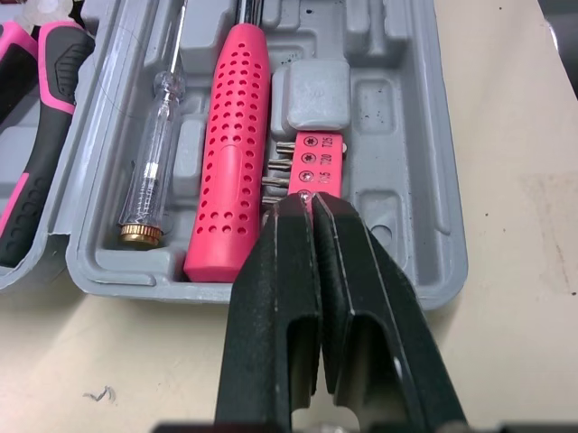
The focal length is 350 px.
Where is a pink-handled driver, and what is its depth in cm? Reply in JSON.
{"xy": [226, 162], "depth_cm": 11.6}
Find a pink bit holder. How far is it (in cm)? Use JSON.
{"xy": [316, 157], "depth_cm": 11.6}
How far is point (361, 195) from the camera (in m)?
0.121
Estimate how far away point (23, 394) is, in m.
0.114
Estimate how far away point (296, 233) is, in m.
0.077
